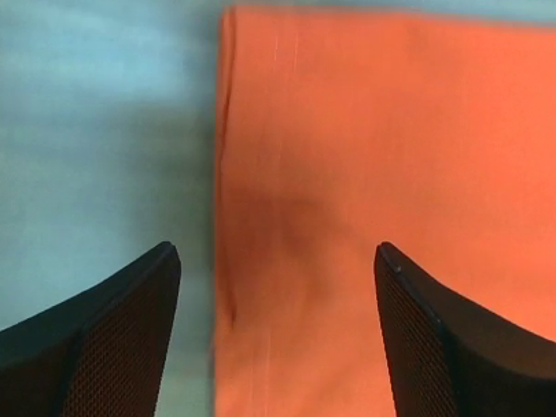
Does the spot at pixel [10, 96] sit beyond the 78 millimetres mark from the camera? Yep.
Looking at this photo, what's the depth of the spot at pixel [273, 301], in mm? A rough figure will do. It's about 184 millimetres away.
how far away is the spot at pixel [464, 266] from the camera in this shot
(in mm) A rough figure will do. The spot at pixel [464, 266] sits about 187 millimetres away.
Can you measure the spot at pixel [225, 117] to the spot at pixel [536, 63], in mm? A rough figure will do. Around 102 millimetres.
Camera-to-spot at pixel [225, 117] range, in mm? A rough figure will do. Close to 166 millimetres.
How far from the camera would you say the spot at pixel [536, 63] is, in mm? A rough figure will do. 170 millimetres.
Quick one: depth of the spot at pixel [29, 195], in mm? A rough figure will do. Depth: 167 millimetres.
